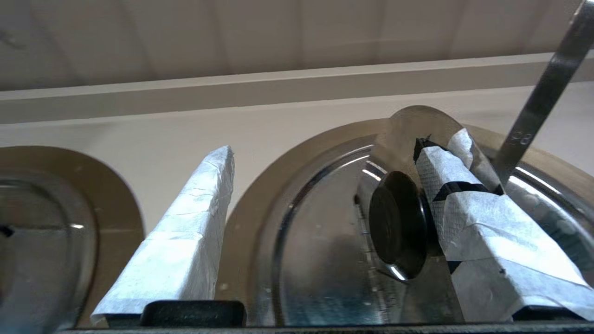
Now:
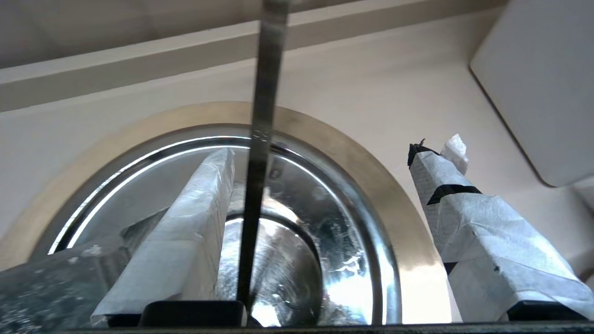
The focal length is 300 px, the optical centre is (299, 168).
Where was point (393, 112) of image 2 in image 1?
out of view
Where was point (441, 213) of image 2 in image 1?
on the gripper
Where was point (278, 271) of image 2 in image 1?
hidden
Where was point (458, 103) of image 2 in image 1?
out of view
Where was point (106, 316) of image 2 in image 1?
on the gripper
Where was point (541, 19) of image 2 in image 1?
out of view
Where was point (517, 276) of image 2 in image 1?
on the gripper
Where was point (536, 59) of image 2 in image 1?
out of view
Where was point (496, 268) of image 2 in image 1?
on the gripper
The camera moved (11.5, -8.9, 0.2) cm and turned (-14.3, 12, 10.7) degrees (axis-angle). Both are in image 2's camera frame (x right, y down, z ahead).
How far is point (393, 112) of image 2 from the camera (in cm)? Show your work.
Match in image 1: out of view, so can't triangulate
Depth: about 27.7 cm
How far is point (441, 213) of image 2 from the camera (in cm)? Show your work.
Match in image 1: it moves with the camera, so can't triangulate
Depth: about 9.8 cm
